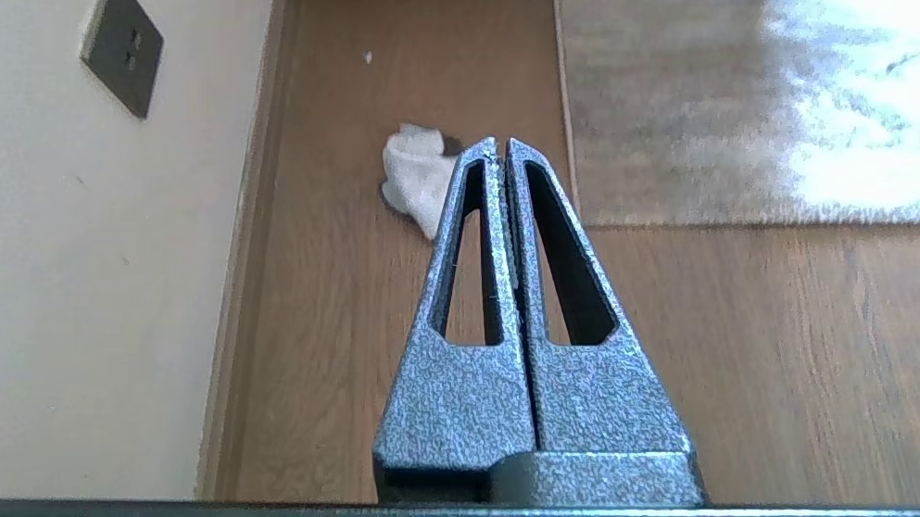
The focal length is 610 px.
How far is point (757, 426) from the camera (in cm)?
67.9
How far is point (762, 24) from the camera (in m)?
0.893
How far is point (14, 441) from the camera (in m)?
0.353
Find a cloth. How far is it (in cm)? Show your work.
Location: (415, 179)
Edges: (402, 214), (429, 128)
Apparent size = sqrt((429 - 402)**2 + (214 - 128)**2) = 90 px
Actual size ~ 11.7 cm
Depth = focal length * actual size / apparent size = 610 * 11.7 / 90 = 79.3 cm
